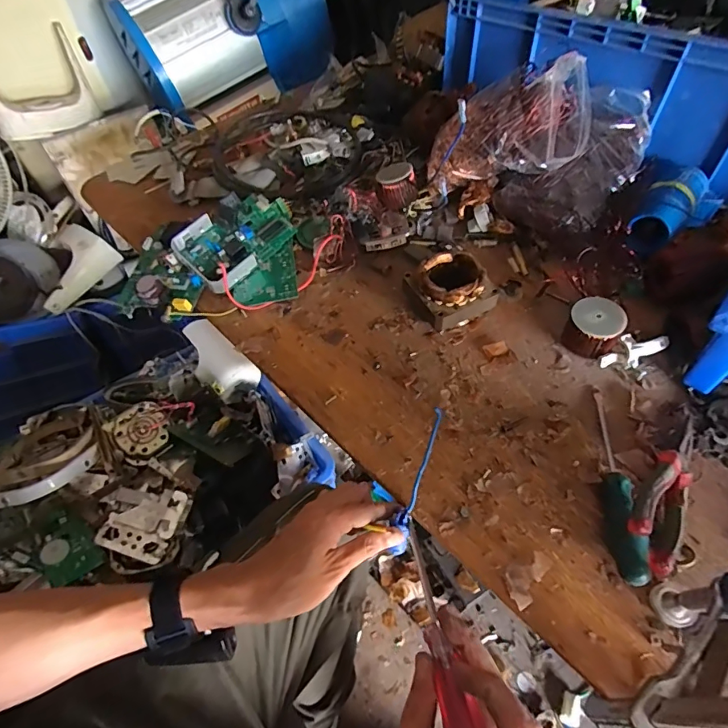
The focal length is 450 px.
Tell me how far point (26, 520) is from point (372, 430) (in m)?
0.60

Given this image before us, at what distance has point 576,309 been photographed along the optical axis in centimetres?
47.3

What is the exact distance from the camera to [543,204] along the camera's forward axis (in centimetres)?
56.7

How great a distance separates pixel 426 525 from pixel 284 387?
0.686 ft

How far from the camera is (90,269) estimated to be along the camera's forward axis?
1.10 metres

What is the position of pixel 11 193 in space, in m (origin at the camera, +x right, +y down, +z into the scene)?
(-0.858, -0.415, 1.099)

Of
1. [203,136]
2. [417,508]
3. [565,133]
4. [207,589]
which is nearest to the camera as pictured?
[207,589]

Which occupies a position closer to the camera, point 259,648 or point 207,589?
point 207,589

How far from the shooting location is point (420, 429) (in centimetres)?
45.0

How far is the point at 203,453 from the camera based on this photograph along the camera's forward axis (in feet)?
2.48

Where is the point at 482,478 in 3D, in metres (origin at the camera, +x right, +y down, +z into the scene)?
(0.108, 0.105, 0.412)

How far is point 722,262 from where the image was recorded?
50.3 centimetres

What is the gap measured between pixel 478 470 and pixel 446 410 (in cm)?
6.7

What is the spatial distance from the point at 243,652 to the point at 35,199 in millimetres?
1191

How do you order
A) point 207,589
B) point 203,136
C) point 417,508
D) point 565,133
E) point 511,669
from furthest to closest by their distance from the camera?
point 511,669, point 203,136, point 565,133, point 417,508, point 207,589

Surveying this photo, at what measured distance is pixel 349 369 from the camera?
19.67 inches

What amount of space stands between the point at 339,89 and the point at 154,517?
2.671ft

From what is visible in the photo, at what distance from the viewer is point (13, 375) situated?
44.81 inches

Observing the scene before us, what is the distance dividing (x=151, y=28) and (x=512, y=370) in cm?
106.9

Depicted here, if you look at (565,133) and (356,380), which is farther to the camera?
(565,133)

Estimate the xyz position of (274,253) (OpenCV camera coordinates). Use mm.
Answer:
(-117, -145, 593)

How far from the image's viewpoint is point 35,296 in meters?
1.13

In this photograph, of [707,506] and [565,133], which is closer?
[707,506]
